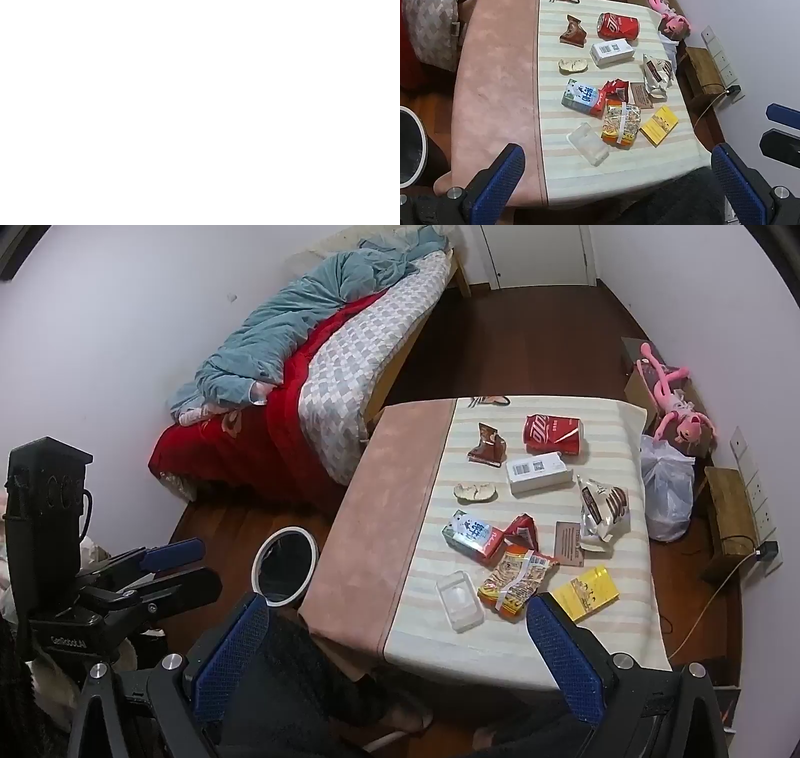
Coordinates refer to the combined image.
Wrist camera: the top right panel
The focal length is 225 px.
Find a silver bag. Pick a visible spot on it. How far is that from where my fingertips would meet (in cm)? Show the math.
Where the fingertips would meet: pixel (617, 138), depth ≈ 13.1 cm
Silver bag: pixel (657, 75), depth ≈ 56.9 cm
Ahead = object depth - fingertip depth = 56.9 - 13.1 = 43.8 cm
Right of the fingertips ≈ 10.1 cm
Down from the fingertips ≈ -4.5 cm
Total distance = sqrt(ahead^2 + right^2 + down^2) = sqrt(43.8^2 + 10.1^2 + (-4.5)^2) = 45.2 cm
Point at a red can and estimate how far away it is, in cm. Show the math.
Position in the image: (618, 27)
Edge pixels: (597, 26), (639, 26)
Apparent size = 639 - 597 = 42 px
True size ≈ 11.8 cm
Distance = focal length * true size / apparent size = 225 * 11.8 / 42 = 63.2 cm
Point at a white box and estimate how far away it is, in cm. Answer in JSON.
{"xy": [612, 51], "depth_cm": 56.5}
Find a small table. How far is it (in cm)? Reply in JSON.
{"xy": [495, 87], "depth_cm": 44.1}
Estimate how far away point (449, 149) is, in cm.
66.7
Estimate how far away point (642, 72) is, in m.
0.608
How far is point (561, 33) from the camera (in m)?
0.583
